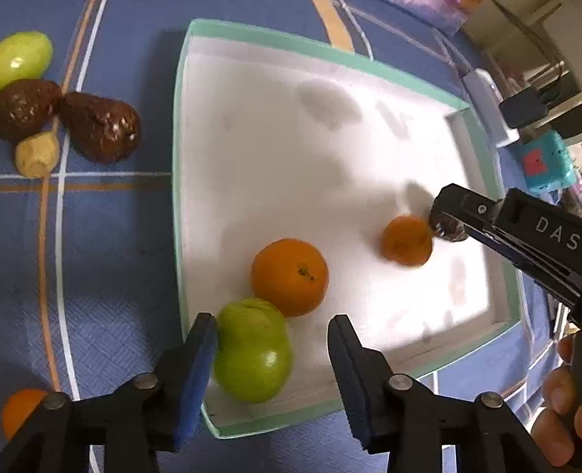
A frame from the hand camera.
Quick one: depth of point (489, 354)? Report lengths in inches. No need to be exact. 10 inches
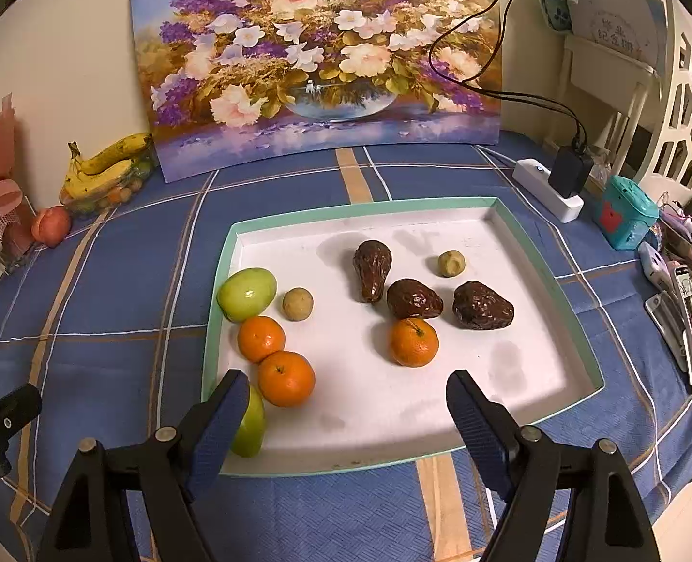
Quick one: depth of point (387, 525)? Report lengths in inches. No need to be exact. 6 inches
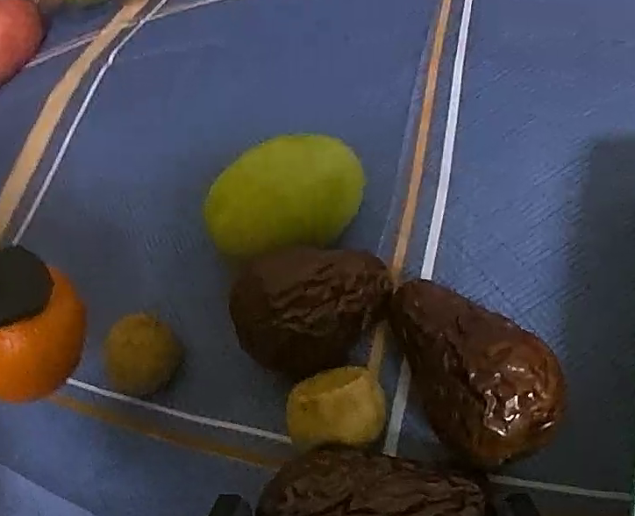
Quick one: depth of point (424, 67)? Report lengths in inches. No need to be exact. 8 inches
